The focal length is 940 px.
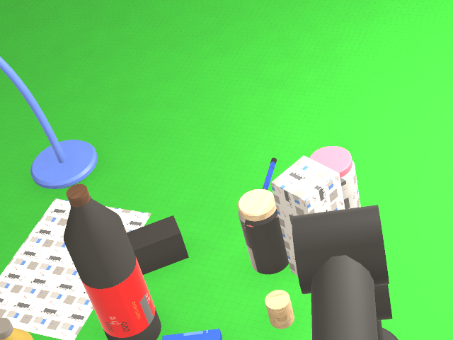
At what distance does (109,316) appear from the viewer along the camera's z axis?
1.422m

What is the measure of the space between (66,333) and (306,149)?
1.829ft

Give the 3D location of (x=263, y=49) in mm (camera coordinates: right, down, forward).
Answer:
(80, -258, 2027)

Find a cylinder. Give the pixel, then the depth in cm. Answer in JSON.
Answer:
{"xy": [279, 309], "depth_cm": 142.4}

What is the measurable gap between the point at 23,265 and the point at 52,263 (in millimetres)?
55

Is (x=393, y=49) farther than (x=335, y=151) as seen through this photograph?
Yes

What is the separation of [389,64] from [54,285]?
79.7 cm

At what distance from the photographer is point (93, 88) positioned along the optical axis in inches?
80.53

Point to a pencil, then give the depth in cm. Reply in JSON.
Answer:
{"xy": [270, 173], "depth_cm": 171.2}

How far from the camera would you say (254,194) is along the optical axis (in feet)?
4.873

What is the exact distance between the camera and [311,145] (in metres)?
1.762

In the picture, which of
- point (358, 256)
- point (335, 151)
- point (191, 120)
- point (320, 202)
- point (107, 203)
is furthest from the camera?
point (191, 120)

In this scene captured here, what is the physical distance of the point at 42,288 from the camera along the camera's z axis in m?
1.623

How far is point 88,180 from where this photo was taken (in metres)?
1.815

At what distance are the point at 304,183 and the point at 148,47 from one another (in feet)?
2.769

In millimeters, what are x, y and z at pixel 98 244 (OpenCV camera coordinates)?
(-181, 105, 1325)

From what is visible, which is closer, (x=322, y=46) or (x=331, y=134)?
(x=331, y=134)

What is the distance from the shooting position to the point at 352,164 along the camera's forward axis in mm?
1503

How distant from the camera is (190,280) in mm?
1569
